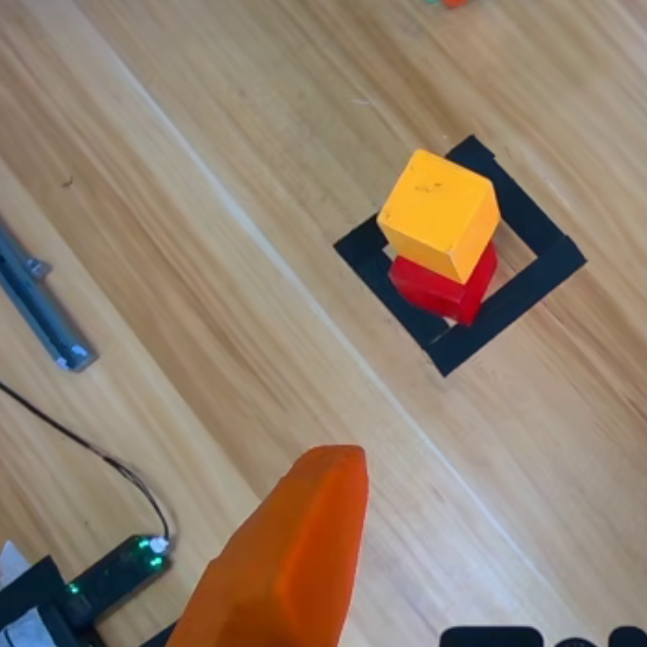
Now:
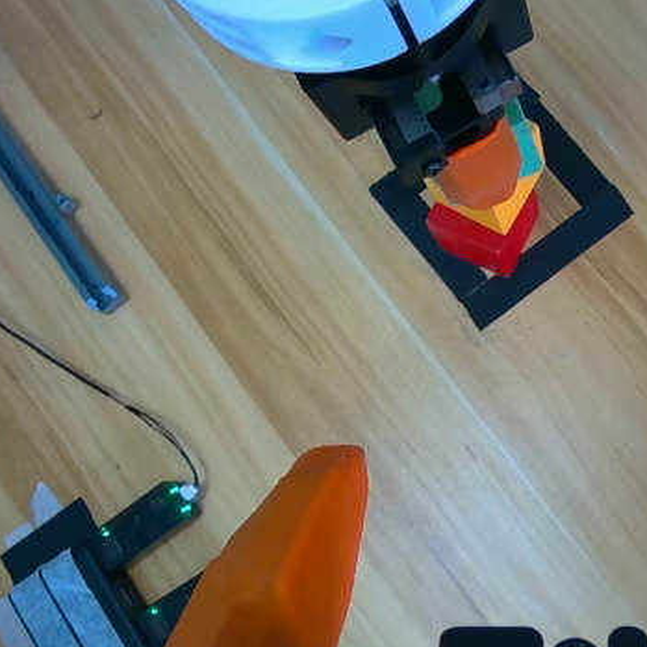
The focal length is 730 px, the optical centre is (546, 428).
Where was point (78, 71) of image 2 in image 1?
[51, 142]
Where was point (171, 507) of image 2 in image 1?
[141, 560]
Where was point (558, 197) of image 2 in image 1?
[515, 248]
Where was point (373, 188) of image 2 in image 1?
[337, 244]
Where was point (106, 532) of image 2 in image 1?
[74, 589]
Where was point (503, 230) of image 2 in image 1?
[462, 280]
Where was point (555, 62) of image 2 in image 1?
[508, 123]
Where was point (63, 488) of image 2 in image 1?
[31, 547]
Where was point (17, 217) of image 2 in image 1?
out of view
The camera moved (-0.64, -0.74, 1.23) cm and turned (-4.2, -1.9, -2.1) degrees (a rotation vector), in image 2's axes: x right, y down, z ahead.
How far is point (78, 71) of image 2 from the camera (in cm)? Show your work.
Match in image 1: (51, 142)
Lens distortion: too large to triangulate
Estimated depth ≈ 41.3 cm
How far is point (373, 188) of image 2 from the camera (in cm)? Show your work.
Match in image 1: (337, 244)
Lens distortion: small
With the camera's turn undone = (337, 244) rotated by (4.2, 1.9, 2.1) degrees = (367, 181)
Disparity in y = 181 - 188 = -7 px, too small to triangulate
Estimated depth ≈ 39.5 cm
